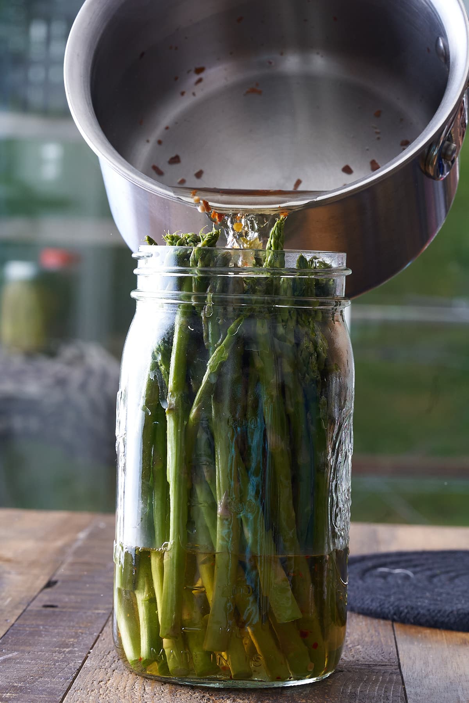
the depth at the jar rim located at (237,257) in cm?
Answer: 50
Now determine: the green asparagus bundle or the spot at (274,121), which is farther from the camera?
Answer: spot at (274,121)
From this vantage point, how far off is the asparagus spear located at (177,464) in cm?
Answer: 49
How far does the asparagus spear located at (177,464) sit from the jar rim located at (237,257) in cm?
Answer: 9
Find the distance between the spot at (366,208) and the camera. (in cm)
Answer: 57
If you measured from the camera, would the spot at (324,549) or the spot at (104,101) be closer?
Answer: spot at (324,549)
